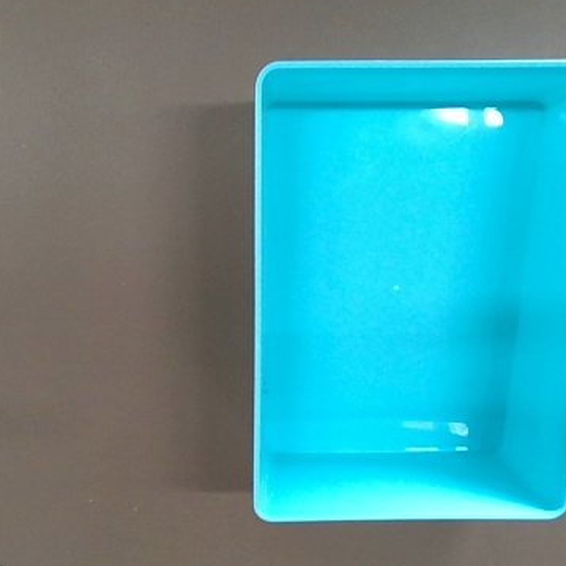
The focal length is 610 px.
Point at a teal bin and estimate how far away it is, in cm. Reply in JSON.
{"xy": [440, 196], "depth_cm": 49.7}
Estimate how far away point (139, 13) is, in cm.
45.8
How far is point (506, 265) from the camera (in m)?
0.51
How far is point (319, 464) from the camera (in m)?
0.54
